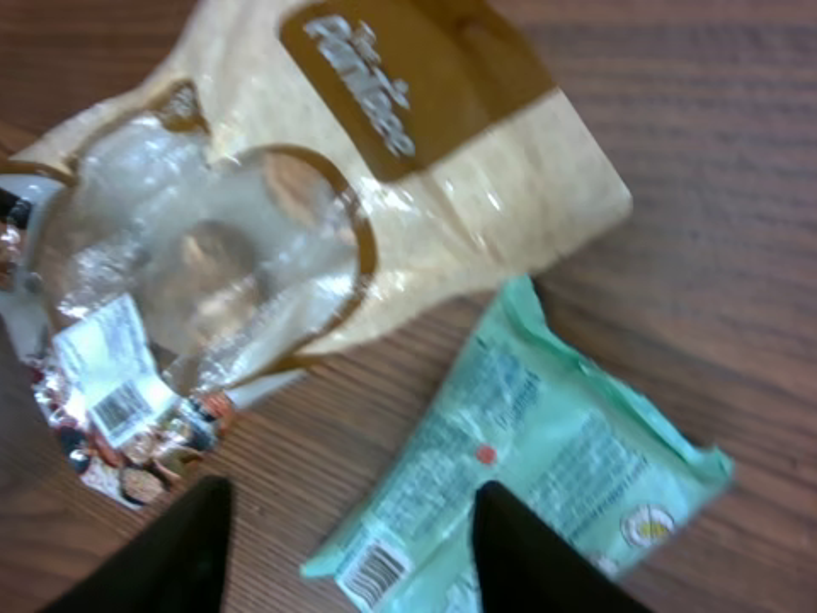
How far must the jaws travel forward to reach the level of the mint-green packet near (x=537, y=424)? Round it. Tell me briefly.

The mint-green packet near (x=537, y=424): 0.05 m.

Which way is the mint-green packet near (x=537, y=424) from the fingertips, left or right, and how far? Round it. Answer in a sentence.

It comes to 0.05 m to the right.

